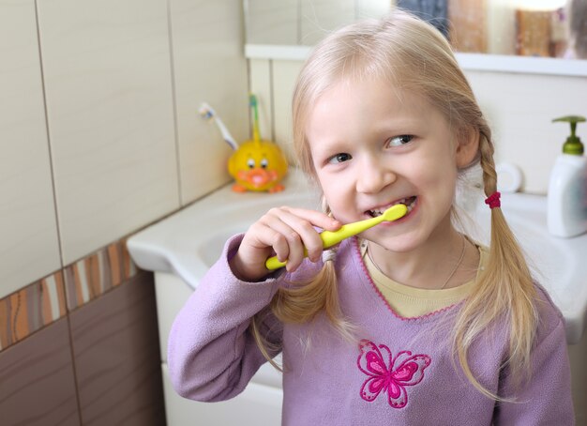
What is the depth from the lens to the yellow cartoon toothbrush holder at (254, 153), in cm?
152.8
